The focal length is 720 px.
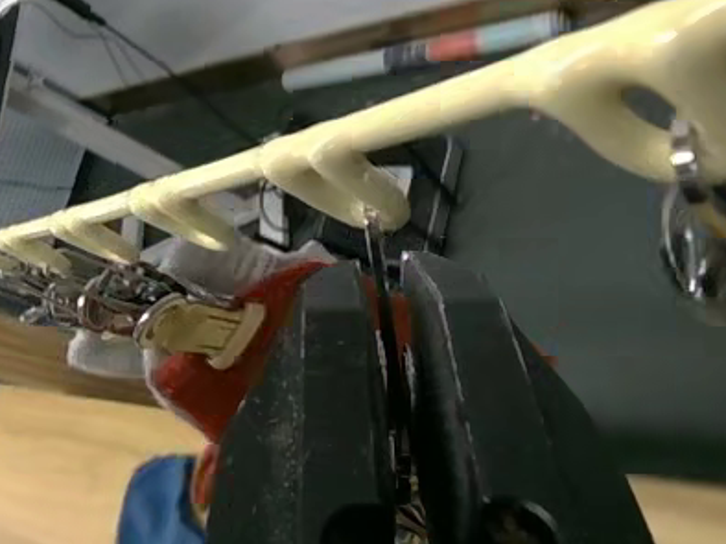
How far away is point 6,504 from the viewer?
0.529 metres

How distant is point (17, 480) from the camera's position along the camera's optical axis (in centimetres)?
53.0

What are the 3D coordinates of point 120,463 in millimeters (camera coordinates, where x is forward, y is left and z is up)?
(467, 156, -123)

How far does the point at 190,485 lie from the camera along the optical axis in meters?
0.423

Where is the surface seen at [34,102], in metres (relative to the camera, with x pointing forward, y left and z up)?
(1.063, 0.506, 0.259)

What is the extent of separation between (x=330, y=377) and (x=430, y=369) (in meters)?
0.011

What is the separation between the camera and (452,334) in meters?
0.075

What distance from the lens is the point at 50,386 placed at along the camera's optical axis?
1.837 ft

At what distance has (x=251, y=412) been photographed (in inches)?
2.79

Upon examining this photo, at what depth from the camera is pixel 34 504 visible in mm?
509

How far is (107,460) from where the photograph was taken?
1.562ft

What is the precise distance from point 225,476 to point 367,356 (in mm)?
17

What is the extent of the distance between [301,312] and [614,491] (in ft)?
0.112

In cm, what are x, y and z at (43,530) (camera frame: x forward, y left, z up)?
(49.6, 21.9, -17.6)

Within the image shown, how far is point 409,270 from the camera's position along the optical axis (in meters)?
0.090
